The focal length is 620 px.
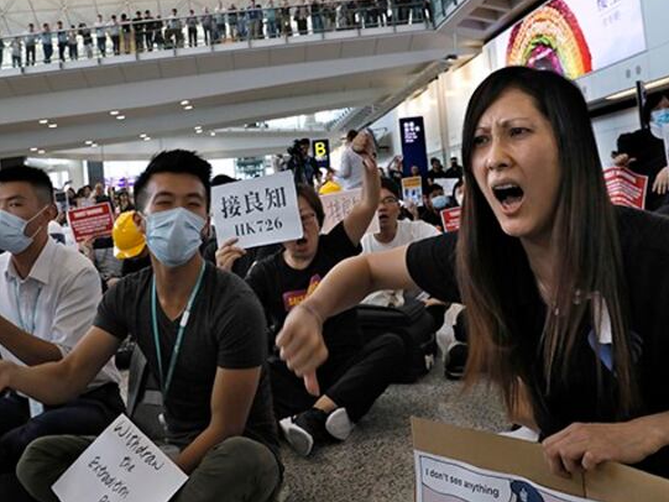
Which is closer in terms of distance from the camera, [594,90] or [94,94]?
[594,90]

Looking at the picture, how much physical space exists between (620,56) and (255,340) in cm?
1211

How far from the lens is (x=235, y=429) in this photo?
6.53ft

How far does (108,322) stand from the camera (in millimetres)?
2219

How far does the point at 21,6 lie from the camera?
29.3m

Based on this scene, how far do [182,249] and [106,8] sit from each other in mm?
31811

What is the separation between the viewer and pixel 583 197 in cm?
126

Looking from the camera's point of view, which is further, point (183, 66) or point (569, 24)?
point (183, 66)

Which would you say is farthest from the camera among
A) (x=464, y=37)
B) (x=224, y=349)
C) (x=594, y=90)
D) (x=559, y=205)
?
(x=464, y=37)

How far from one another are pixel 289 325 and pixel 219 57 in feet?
60.2

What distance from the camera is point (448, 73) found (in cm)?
2063

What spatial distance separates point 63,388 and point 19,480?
0.35 m

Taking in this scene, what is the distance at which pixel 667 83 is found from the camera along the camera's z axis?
36.1ft

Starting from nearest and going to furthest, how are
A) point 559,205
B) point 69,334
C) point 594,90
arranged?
point 559,205 < point 69,334 < point 594,90

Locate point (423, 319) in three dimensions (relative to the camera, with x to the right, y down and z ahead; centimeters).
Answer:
(59, 46, 416)

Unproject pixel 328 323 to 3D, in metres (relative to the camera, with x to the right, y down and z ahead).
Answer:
(-0.03, 0.38, 3.21)

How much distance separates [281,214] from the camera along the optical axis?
3.29 meters

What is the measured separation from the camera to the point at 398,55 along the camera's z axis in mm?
19057

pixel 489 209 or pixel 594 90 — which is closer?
pixel 489 209

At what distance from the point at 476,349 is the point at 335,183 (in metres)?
4.98

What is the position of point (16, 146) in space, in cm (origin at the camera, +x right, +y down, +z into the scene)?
(-1134, -373, 2124)

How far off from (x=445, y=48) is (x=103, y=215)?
14953 millimetres

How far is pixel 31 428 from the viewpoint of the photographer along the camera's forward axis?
7.93ft
